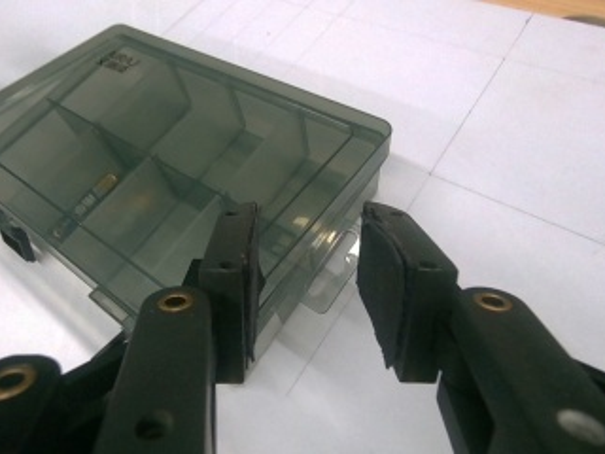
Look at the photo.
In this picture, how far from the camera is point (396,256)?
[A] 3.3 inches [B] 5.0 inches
A
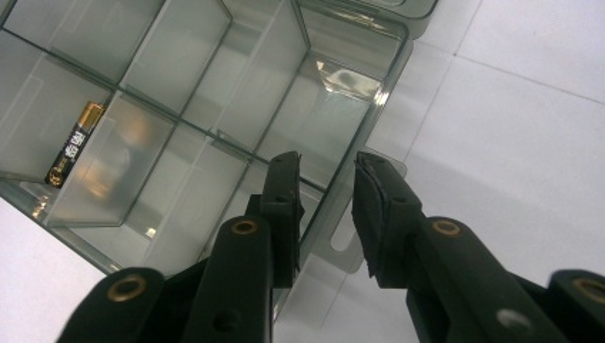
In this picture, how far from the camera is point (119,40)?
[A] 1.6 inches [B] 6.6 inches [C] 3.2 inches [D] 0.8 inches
B
